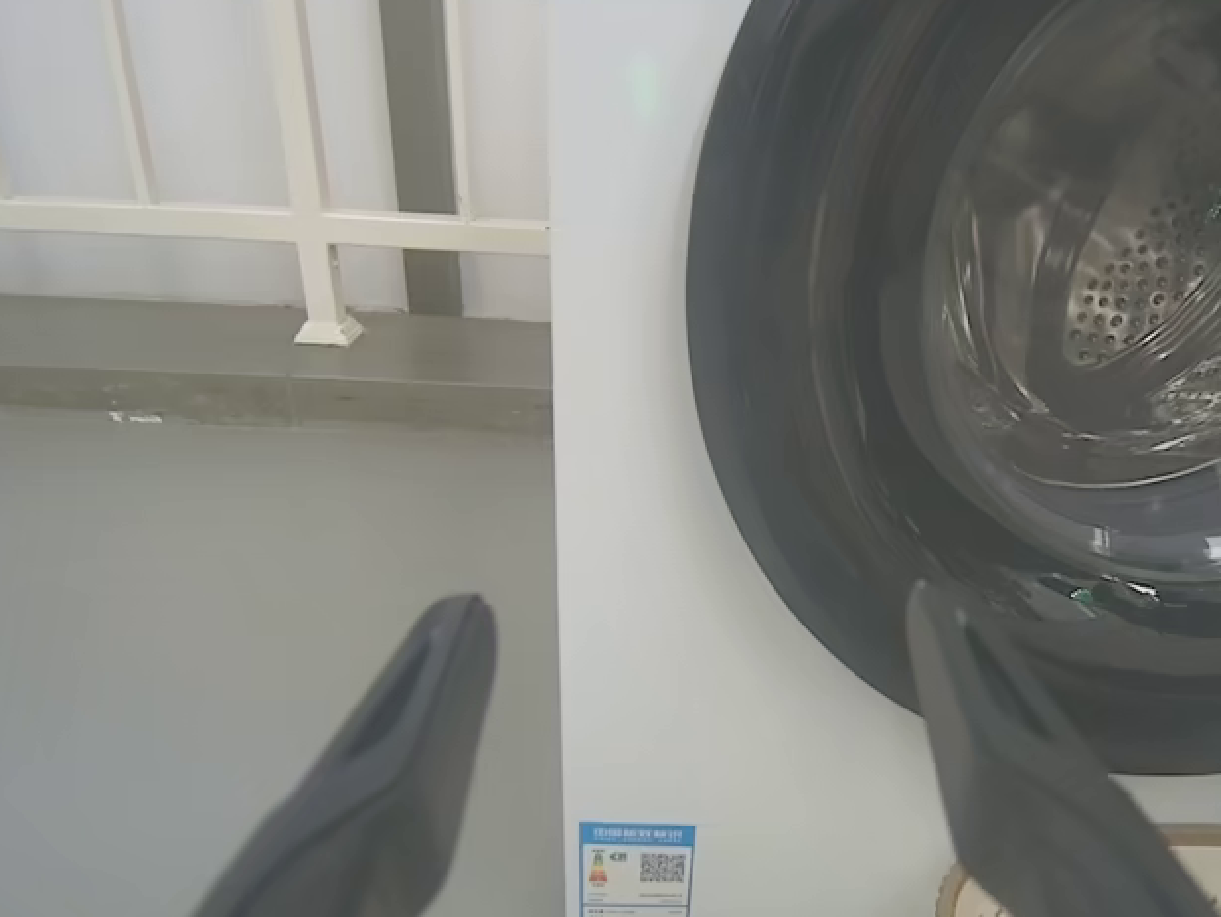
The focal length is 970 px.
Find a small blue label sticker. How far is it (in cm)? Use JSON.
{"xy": [637, 884], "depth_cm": 57.2}
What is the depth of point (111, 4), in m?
1.059
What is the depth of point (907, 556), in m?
0.439
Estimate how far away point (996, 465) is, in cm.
46.7
